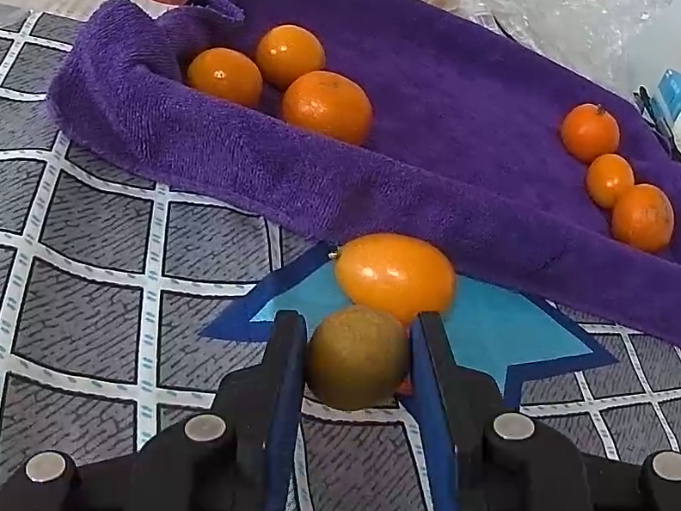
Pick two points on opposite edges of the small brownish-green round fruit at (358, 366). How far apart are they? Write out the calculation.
Real size: about 2.4 cm
Edges: (358, 304), (358, 409)
Size in pixels = 409 - 304 = 105 px
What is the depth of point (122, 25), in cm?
17.2
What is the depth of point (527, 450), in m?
0.071
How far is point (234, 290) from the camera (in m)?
0.165
